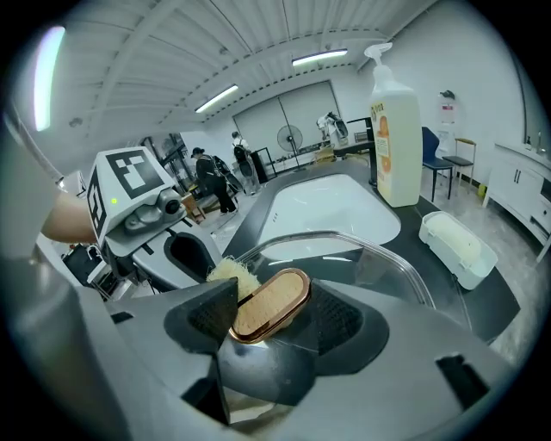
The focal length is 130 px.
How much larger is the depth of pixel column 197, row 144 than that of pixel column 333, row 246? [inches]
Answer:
145.2
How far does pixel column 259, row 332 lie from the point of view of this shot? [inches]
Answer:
3.2
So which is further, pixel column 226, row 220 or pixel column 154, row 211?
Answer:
pixel column 226, row 220
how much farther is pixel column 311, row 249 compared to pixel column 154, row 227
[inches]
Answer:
4.2
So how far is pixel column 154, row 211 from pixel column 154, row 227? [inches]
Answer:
0.7
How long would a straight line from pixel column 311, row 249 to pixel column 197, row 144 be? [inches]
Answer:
210.7
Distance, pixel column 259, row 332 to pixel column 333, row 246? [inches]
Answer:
6.5
